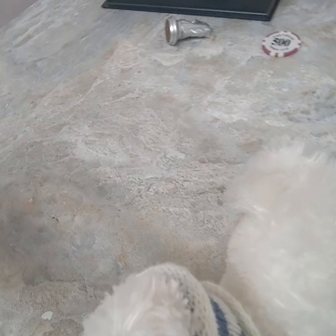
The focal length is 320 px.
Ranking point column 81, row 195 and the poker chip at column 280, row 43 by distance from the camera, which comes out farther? The poker chip at column 280, row 43, I'd say.
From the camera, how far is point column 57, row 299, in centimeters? About 24.5 cm from the camera.
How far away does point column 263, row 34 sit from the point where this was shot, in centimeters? Somewhere near 40.4 cm.
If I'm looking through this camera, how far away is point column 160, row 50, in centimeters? I'd estimate 41.9 cm.
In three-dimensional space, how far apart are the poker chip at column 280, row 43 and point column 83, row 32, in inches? Estimated: 10.5 in.
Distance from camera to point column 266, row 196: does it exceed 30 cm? No.
